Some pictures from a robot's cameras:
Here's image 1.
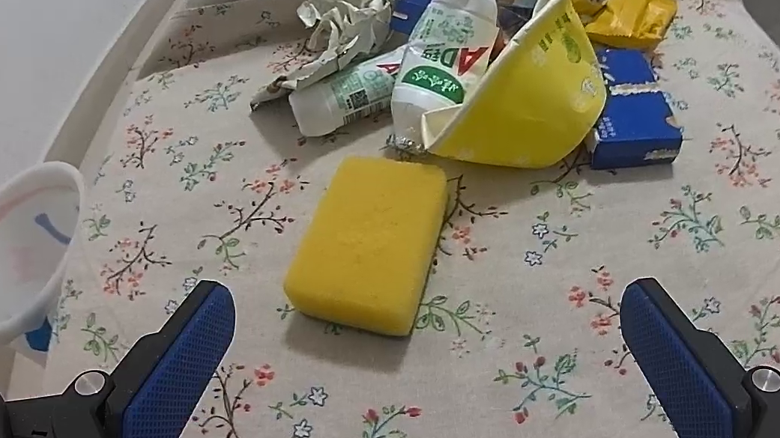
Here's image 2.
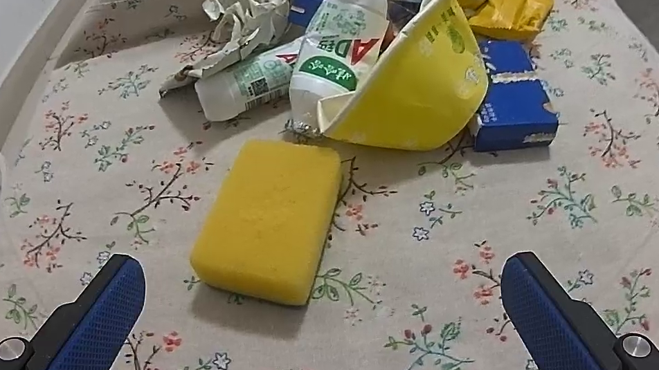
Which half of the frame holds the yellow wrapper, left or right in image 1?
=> right
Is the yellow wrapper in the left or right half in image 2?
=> right
